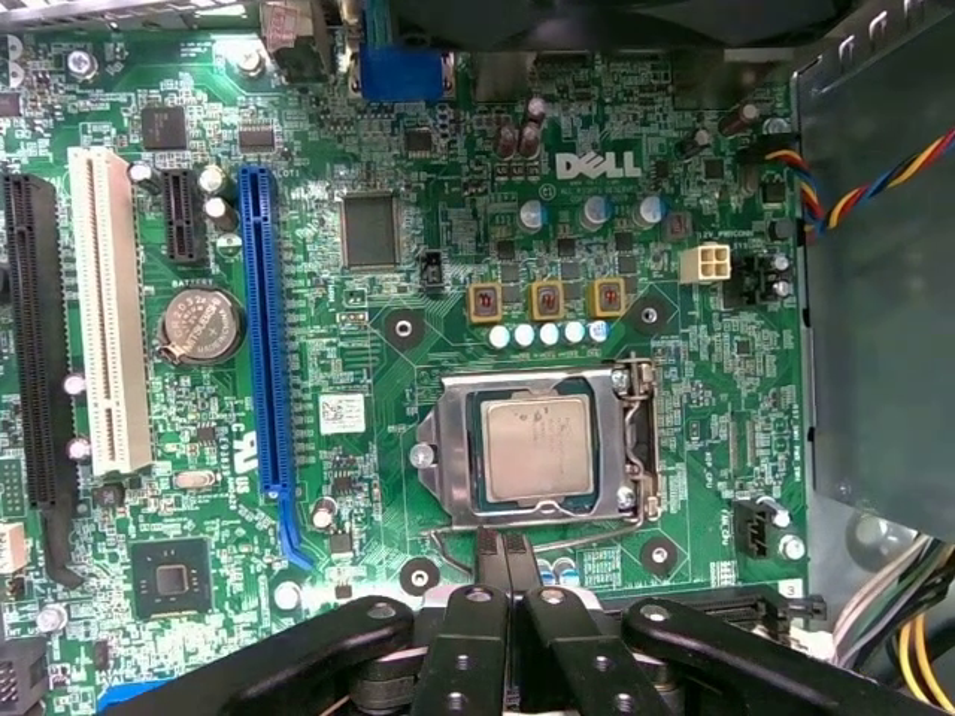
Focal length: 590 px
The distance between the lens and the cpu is 176 mm.
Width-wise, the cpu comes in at 32 mm.
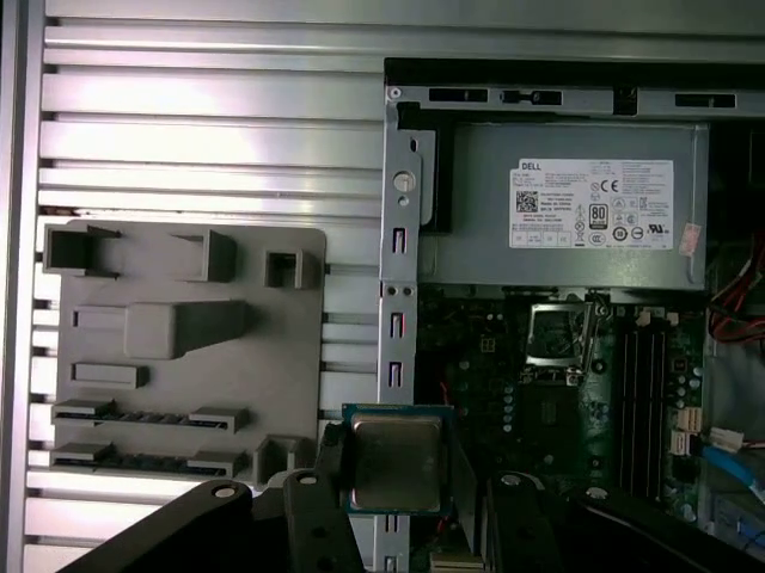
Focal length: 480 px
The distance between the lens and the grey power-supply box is 225 mm.
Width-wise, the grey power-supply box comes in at 77 mm.
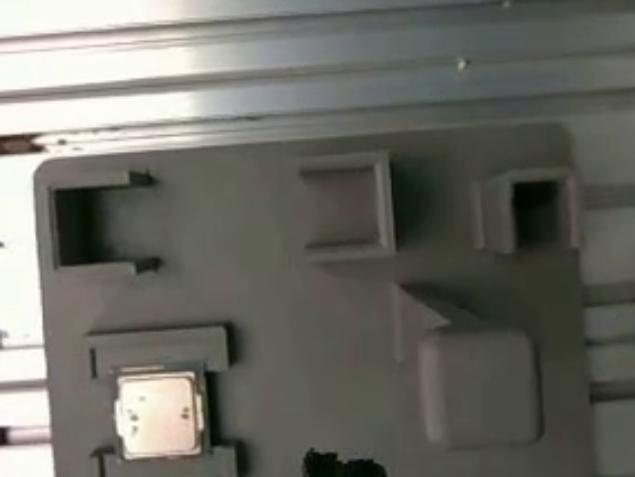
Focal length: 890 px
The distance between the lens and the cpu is 345 mm.
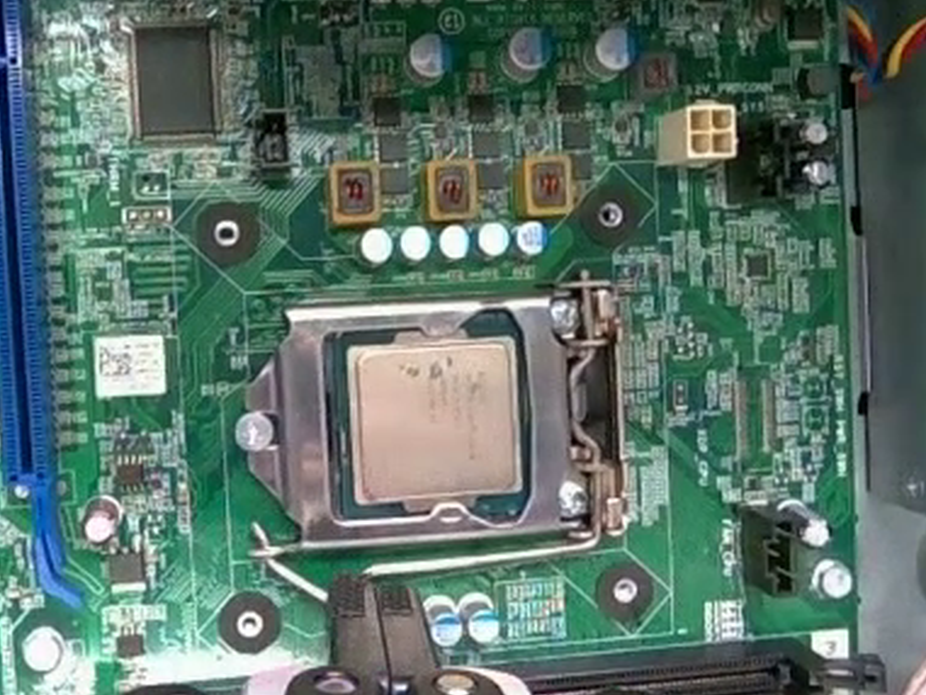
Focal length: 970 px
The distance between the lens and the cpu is 184 mm.
